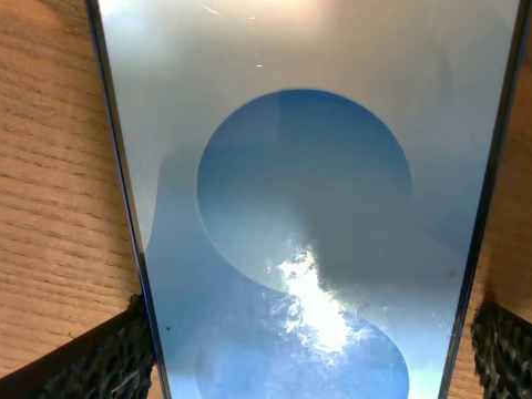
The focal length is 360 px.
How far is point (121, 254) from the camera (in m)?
0.09
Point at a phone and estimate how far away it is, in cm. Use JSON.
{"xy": [308, 112], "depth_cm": 7.2}
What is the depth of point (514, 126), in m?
0.08
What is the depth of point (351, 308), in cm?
8.8
